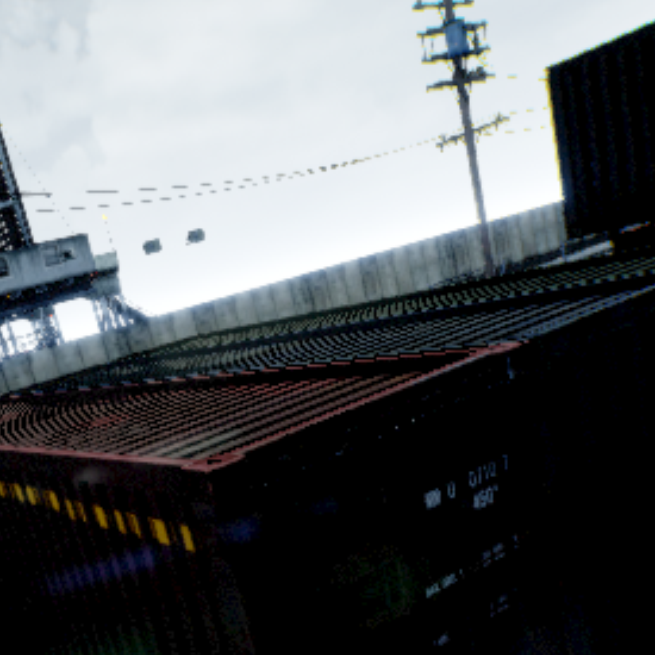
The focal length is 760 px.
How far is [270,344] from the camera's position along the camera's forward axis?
11.6 metres

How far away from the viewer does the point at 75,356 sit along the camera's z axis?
32434mm

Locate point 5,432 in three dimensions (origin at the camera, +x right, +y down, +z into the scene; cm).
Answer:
(-391, 122, 872)

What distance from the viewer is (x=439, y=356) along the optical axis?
19.3 ft

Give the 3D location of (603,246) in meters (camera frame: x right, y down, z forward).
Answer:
(16.54, -4.28, 55.54)

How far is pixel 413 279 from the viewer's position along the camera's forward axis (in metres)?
46.7

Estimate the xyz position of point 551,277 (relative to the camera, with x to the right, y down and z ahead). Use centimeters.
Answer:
(267, -49, 1087)

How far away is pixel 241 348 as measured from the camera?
39.7 feet

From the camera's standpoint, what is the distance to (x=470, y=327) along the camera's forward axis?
8038 mm

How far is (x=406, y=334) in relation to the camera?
8.76m

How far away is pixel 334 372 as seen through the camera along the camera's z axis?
22.1 feet

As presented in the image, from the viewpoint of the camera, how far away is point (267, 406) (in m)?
6.11
